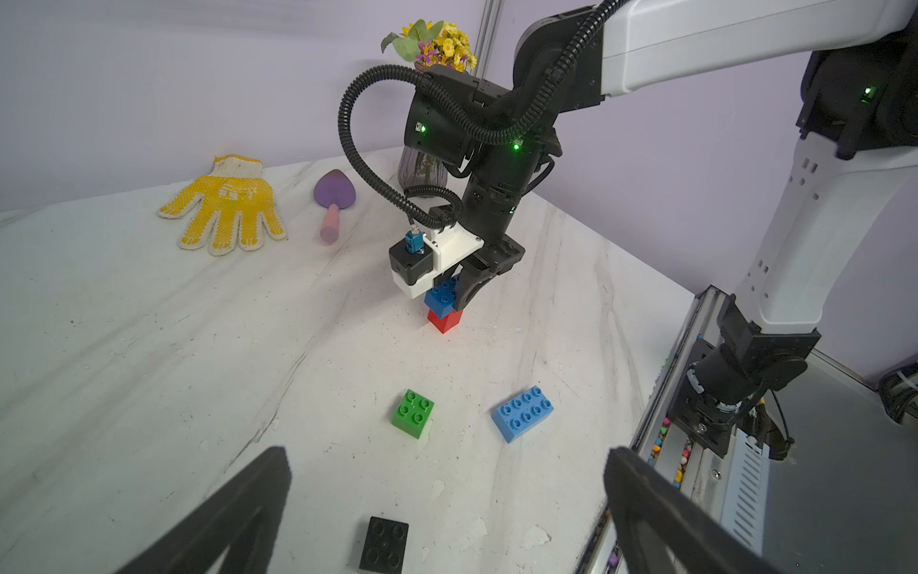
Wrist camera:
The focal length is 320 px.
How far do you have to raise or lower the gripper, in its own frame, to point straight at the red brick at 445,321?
down by 14.4 centimetres

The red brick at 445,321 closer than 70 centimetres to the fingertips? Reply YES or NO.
YES

